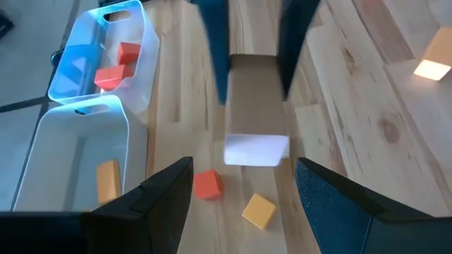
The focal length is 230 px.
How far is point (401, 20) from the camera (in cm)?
35.5
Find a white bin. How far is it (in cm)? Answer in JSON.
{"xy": [80, 140], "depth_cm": 39.3}
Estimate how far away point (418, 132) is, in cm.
28.4
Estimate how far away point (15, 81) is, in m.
2.131
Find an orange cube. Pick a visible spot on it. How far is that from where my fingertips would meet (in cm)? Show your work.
Where the fingertips would meet: pixel (248, 169), depth ≈ 11.0 cm
Orange cube: pixel (207, 184), depth ≈ 29.2 cm
Forward = object depth - fingertip depth = 29.2 - 11.0 = 18.2 cm
Right of the fingertips ≈ -3.5 cm
Down from the fingertips ≈ 5.2 cm
Distance = √(forward² + right² + down²) = √(18.2² + (-3.5)² + 5.2²) = 19.2 cm
